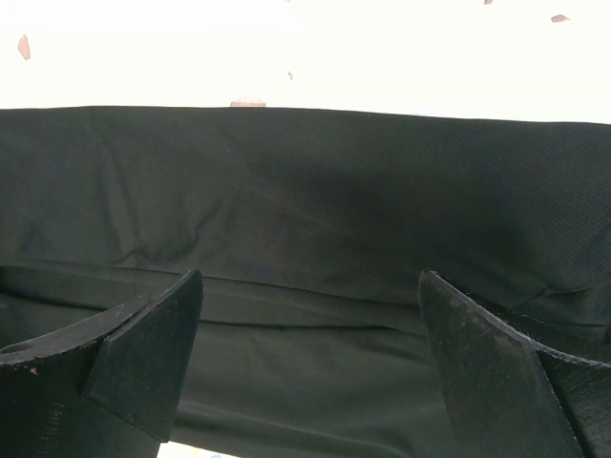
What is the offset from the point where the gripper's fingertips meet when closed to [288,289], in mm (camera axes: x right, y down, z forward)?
(-11, 11, 49)

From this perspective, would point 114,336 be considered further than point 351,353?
No

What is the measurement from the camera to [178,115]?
0.180m

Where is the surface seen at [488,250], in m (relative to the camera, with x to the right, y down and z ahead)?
(0.074, 0.007, 0.159)

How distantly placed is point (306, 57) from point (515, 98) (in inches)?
3.23

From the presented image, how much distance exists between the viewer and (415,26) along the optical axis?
138 millimetres

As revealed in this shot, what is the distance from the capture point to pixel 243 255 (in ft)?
0.651

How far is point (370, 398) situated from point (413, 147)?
5.46 inches

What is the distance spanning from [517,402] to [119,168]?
205 millimetres

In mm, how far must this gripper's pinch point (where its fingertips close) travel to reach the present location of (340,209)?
40

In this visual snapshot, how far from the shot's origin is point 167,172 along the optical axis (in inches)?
7.61

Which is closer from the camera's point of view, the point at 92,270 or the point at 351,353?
the point at 351,353

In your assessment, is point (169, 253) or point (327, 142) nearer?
point (327, 142)

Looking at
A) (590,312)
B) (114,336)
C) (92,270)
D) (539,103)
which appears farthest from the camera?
(92,270)

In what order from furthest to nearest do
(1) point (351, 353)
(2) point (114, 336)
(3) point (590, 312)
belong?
(1) point (351, 353), (3) point (590, 312), (2) point (114, 336)

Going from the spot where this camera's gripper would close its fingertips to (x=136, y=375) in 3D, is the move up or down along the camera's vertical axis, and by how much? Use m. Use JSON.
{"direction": "down", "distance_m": 0.018}

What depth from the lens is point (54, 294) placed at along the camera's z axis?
0.847ft

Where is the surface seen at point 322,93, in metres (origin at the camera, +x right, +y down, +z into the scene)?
(0.004, -0.059, 0.157)

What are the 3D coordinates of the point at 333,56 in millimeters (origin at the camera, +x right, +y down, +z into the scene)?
(8, -72, 150)

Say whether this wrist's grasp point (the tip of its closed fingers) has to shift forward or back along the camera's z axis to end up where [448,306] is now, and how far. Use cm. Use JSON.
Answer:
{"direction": "back", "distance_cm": 3.0}

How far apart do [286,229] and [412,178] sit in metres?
0.065

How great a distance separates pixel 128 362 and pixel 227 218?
11.0 cm

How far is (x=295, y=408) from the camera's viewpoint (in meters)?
0.229

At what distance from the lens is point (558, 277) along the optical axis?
154 mm

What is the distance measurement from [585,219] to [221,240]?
0.538ft

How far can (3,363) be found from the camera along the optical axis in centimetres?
5.8

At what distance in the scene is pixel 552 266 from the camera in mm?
154
